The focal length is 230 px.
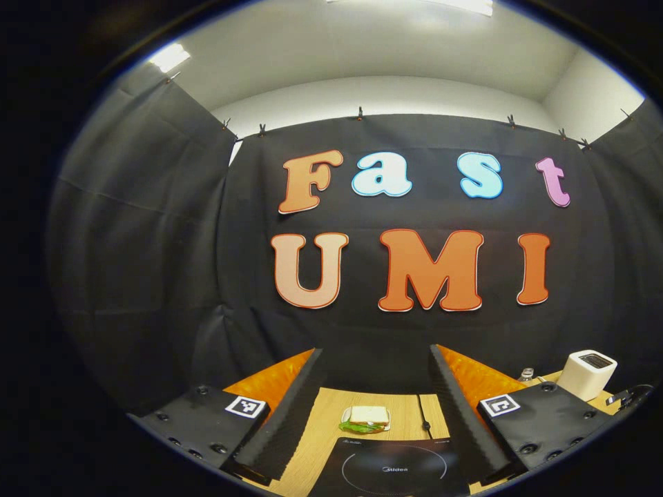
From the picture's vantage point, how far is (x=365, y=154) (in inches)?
28.09

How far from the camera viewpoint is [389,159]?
0.677 m

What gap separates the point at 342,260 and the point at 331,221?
0.145 m

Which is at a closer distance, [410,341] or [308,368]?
[308,368]

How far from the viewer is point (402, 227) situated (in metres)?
0.609

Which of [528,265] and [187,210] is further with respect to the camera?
[187,210]

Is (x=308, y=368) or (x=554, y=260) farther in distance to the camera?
(x=554, y=260)

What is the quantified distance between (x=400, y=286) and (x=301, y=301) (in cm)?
31.6

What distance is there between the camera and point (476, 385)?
66 millimetres

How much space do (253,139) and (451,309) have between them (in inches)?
46.62

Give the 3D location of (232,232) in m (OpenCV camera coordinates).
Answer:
(-0.400, -0.072, 0.810)

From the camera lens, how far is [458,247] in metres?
0.541

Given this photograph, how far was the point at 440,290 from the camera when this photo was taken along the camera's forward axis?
0.541m

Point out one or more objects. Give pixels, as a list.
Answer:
- induction cooktop (391, 470)

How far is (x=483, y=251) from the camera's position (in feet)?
1.689

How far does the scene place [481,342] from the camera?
478 millimetres

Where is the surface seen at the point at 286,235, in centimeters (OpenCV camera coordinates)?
(-15.3, -5.1, 73.4)

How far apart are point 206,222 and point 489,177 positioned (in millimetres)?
1049
